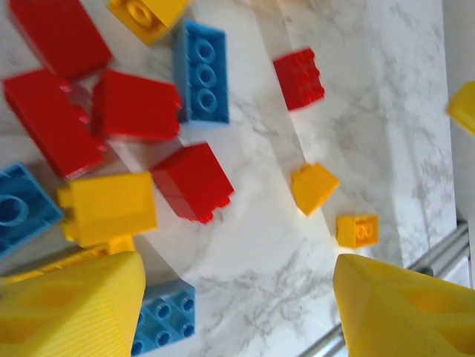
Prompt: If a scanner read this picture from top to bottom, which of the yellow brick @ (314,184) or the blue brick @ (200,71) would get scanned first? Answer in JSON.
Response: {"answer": "the blue brick"}

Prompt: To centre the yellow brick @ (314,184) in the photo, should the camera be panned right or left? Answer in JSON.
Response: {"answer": "right"}

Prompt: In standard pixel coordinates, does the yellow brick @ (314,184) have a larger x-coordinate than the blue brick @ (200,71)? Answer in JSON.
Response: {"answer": "yes"}

